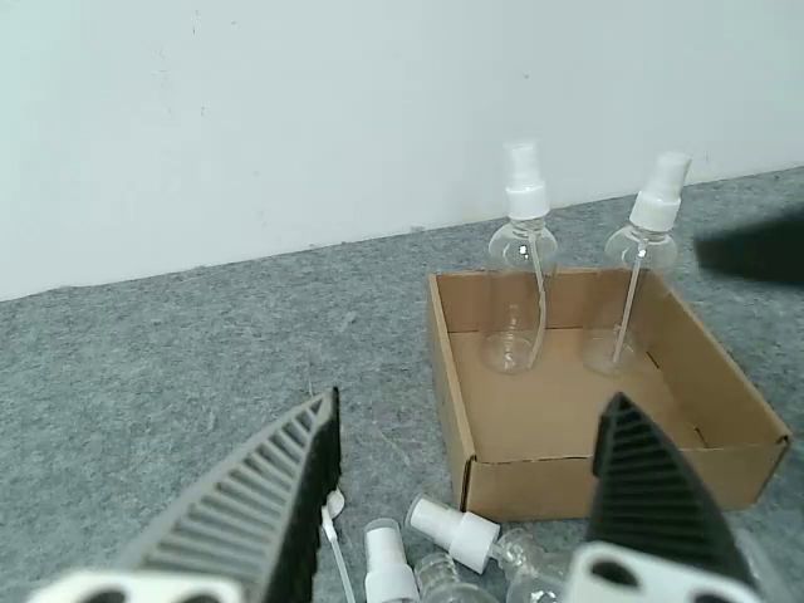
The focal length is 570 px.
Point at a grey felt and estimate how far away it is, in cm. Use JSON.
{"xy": [135, 382], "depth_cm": 37.1}
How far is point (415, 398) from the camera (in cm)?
35.8
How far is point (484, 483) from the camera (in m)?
0.263
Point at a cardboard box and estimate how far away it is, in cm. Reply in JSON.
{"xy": [520, 432], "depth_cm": 33.5}
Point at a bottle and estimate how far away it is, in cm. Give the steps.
Position in the image: (641, 254)
Edge pixels: (601, 372), (675, 152)
Size in pixels = sqrt((675 - 601)^2 + (372 - 152)^2) = 232 px
Real size: about 14.3 cm
Distance = focal length * real size / size in pixels = 570 * 14.3 / 232 = 35.1 cm
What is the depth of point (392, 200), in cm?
51.5
